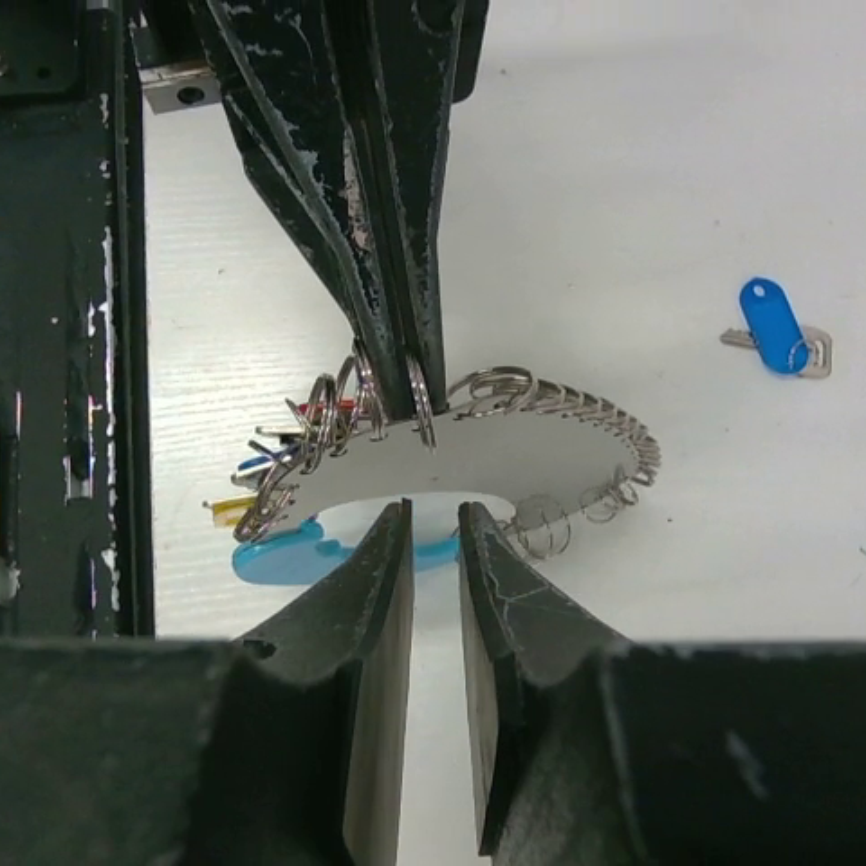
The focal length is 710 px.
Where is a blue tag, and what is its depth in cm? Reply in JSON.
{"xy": [773, 323], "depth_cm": 32.3}
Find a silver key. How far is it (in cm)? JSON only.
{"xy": [816, 338], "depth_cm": 32.8}
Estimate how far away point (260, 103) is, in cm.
11.4
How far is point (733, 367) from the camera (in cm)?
32.3
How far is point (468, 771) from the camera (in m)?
0.279
